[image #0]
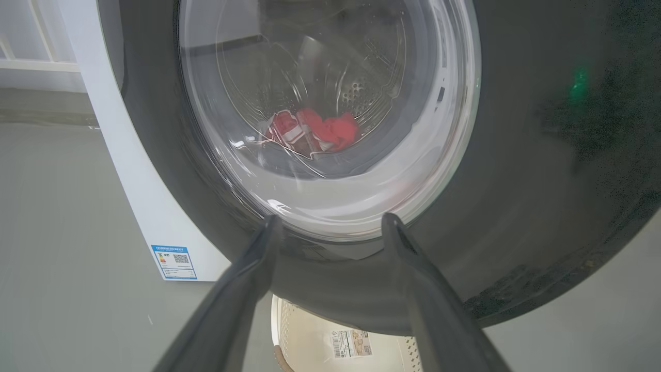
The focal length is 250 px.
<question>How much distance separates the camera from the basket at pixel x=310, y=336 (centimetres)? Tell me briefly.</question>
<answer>About 50.6 cm from the camera.</answer>
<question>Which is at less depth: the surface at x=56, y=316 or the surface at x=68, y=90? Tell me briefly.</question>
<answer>Going with the surface at x=56, y=316.</answer>
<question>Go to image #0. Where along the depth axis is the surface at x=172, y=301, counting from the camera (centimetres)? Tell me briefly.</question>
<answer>Depth: 54.1 cm.</answer>
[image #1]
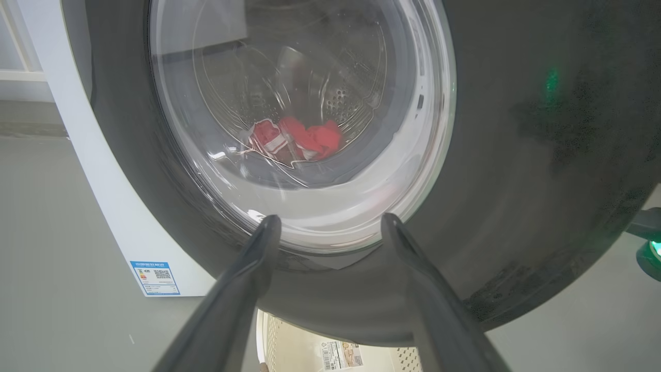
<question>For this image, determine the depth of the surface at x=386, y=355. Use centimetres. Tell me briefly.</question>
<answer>Approximately 49.6 cm.</answer>
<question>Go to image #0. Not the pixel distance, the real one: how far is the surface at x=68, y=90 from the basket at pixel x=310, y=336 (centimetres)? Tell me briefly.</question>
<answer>That's roughly 142.0 cm.</answer>
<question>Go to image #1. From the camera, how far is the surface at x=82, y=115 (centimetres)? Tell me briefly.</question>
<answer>Roughly 32.0 cm from the viewpoint.</answer>
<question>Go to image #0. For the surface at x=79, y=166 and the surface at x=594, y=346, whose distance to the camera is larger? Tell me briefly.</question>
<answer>Farther: the surface at x=79, y=166</answer>
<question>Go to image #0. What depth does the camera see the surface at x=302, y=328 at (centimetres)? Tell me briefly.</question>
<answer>51.6 cm.</answer>
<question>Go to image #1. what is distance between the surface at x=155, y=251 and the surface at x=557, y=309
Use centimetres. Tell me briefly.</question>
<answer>About 97.3 cm apart.</answer>
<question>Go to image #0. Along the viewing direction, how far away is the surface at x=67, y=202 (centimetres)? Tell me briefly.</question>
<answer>It's roughly 72.7 cm from the lens.</answer>
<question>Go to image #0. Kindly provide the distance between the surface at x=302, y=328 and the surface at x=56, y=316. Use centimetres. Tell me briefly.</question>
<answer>Just about 50.2 cm.</answer>
